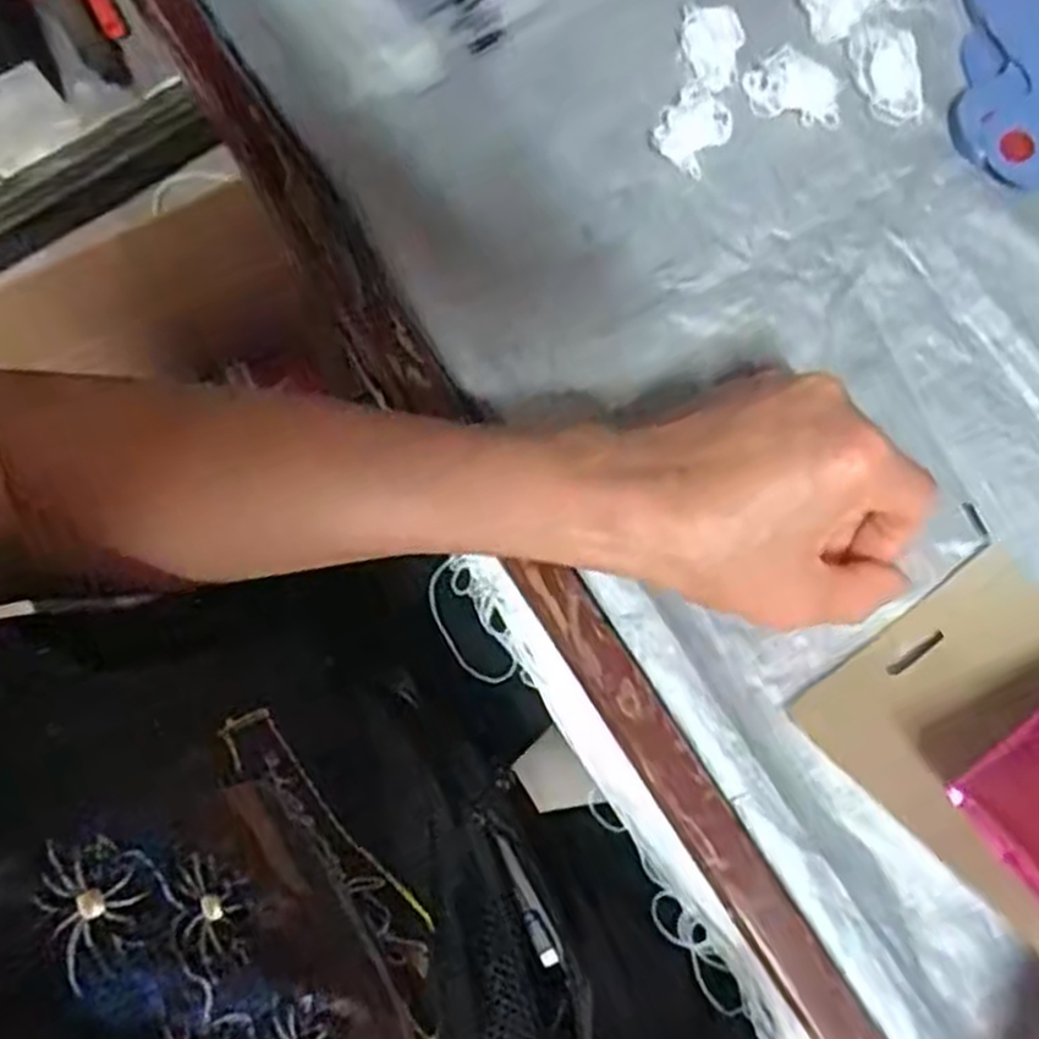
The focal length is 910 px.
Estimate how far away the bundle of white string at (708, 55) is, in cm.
41.3
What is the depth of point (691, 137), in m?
0.400
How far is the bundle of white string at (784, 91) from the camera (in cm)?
41.0
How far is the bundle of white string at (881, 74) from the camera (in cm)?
40.8
